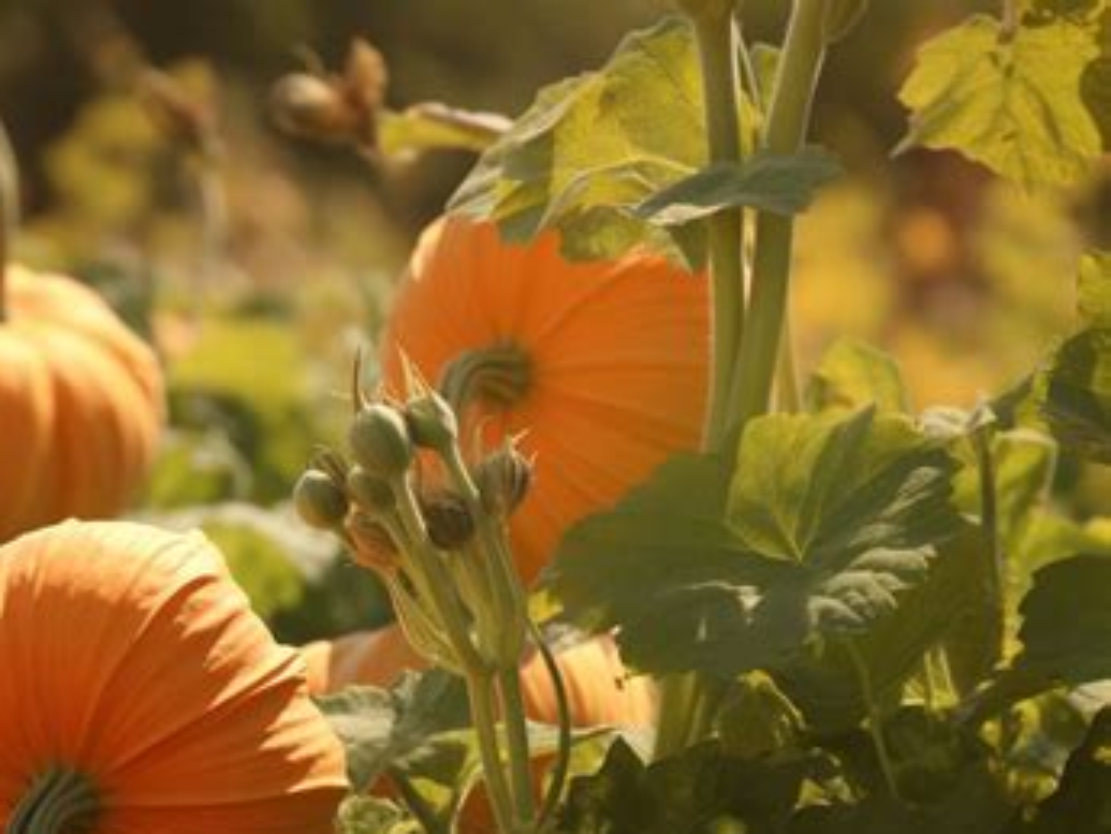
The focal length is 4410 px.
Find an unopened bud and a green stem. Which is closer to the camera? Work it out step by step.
Unopened bud: at (313, 111), depth ≈ 241.2 cm
Green stem: at (726, 220), depth ≈ 195.0 cm
Compare the depths: 195.0 < 241.2
Closer: green stem
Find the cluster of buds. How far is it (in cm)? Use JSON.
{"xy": [429, 526], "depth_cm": 174.4}
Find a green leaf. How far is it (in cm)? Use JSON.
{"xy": [764, 542], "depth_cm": 185.4}
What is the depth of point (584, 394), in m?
2.25
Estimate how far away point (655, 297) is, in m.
2.26
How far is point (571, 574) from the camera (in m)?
1.83
